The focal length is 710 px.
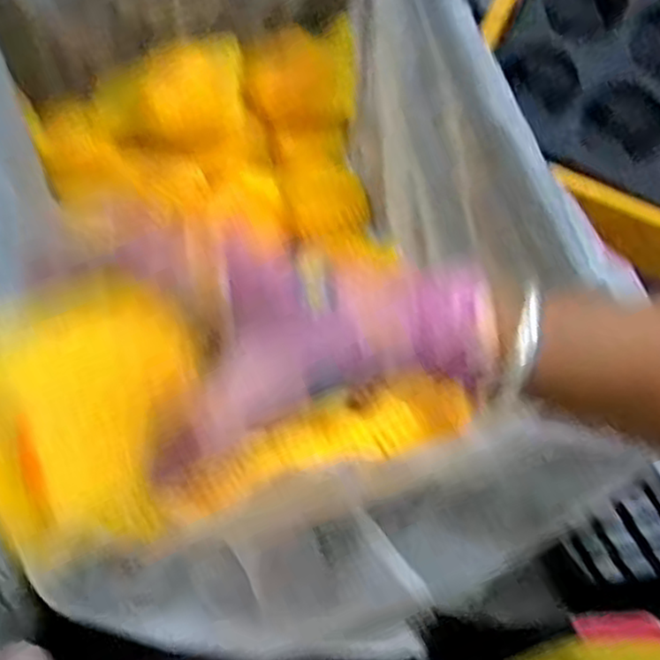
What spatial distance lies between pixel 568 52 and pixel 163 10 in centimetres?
38.3

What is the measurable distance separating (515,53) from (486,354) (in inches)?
22.93

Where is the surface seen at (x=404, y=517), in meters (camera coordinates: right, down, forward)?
(0.035, 0.095, 0.359)

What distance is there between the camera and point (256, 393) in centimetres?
23.4

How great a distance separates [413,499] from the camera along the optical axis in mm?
360

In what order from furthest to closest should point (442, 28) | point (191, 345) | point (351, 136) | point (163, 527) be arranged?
point (351, 136) → point (442, 28) → point (163, 527) → point (191, 345)

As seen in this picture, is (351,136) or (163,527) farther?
(351,136)

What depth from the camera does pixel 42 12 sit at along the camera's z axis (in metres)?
0.570

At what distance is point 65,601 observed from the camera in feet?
1.008

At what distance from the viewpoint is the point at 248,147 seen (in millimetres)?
646

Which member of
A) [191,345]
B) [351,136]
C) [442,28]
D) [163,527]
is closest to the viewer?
[191,345]

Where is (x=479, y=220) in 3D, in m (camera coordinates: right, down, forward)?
(0.098, -0.073, 0.509)

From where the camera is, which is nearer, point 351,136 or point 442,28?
point 442,28

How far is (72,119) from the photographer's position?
620 mm

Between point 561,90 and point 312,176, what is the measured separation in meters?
0.257

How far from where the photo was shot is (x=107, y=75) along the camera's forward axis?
2.103 ft

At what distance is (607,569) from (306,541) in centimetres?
52.3

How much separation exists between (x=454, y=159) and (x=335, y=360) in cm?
32.2

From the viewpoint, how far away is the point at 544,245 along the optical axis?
0.459 m

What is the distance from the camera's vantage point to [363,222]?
0.686 meters

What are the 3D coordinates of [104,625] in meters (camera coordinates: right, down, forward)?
(-0.105, 0.137, 0.310)

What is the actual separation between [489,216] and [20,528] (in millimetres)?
352
